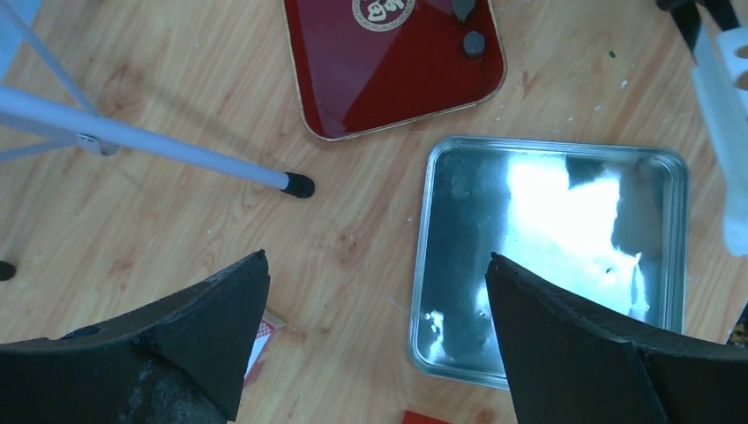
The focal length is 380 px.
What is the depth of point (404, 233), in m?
0.313
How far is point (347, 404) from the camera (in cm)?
30.9
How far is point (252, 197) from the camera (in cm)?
34.2
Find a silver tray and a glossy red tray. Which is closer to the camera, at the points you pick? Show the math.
Silver tray: pixel (570, 207), depth ≈ 28.8 cm
Glossy red tray: pixel (388, 72), depth ≈ 32.5 cm
Comparison: 28.8 < 32.5
Closer to the camera: silver tray
